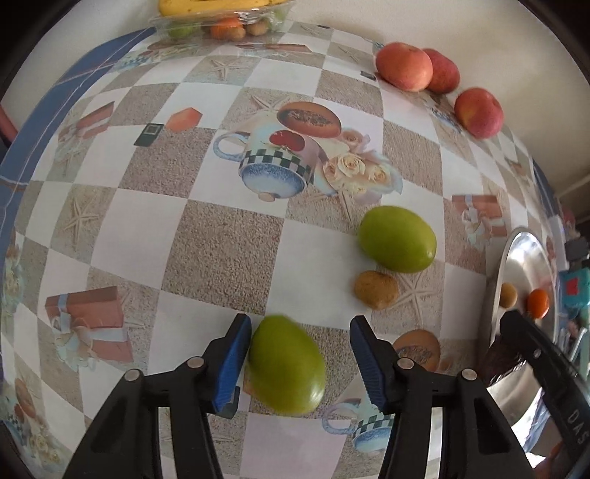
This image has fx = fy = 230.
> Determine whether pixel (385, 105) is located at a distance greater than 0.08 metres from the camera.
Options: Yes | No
Yes
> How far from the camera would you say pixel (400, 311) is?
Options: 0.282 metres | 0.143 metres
0.143 metres
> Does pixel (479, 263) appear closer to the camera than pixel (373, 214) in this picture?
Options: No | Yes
No
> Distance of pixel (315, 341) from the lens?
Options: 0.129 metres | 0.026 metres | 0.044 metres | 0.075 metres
0.129 metres
